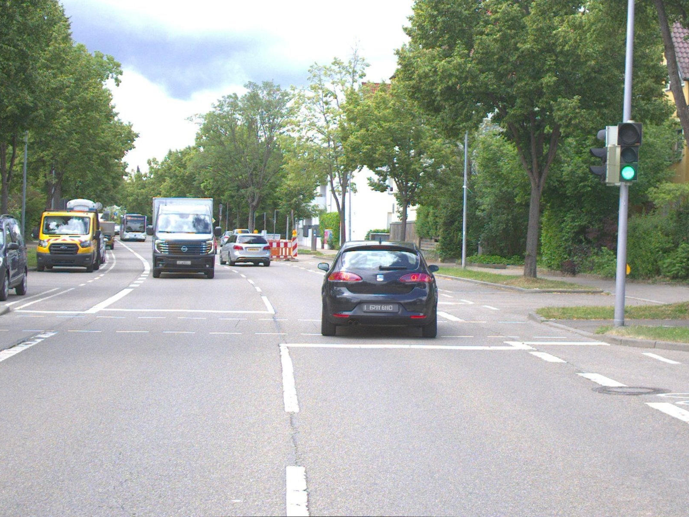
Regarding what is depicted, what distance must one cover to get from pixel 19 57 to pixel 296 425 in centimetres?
2517

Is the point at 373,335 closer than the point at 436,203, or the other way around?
the point at 373,335

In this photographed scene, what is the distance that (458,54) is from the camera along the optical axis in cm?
4283

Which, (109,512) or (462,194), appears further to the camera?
(462,194)

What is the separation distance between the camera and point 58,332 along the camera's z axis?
71.8ft

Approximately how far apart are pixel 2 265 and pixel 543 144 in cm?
1947

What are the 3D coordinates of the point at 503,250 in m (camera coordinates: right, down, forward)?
(7.22, -0.38, 67.28)

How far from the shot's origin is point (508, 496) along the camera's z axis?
8.79 m

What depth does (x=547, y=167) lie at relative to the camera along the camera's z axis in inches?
1735

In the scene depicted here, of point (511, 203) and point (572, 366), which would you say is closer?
point (572, 366)

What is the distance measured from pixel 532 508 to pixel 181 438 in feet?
11.4

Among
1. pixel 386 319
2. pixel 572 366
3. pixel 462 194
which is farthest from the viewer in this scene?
pixel 462 194

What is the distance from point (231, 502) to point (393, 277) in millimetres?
12622

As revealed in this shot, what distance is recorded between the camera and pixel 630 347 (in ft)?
69.1

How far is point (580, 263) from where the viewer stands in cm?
5111

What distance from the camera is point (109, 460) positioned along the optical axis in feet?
32.4

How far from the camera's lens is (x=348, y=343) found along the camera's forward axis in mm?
20930

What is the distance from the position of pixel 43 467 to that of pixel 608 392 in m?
7.13

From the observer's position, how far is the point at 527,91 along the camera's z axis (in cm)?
4222

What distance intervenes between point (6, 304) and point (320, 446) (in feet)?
57.4

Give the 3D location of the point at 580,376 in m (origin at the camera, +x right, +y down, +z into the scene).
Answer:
(2.66, 1.32, 16.72)

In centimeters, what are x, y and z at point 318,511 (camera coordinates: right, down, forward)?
(-15, 142, 834)

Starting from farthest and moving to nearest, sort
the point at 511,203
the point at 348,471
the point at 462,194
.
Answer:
the point at 462,194
the point at 511,203
the point at 348,471
